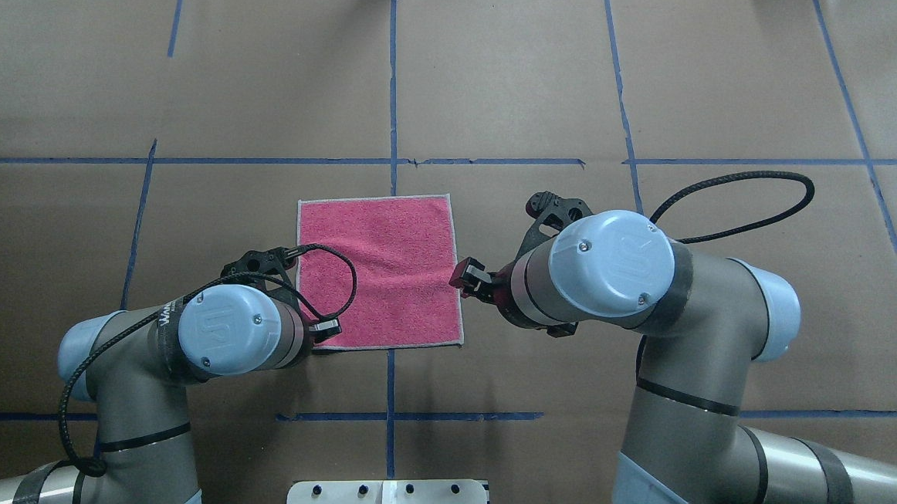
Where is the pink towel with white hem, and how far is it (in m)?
(380, 265), 0.829 m
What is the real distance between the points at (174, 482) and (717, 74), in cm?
104.0
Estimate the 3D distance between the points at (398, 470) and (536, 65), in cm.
70.9
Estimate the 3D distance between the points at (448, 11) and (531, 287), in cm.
71.1
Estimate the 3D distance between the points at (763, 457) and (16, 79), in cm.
116.8
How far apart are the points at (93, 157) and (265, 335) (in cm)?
62.5
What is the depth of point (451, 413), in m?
0.76
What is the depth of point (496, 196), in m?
0.88
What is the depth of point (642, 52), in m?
0.98
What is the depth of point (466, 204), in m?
0.87
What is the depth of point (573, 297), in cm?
40.3
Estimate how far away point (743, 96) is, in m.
0.95
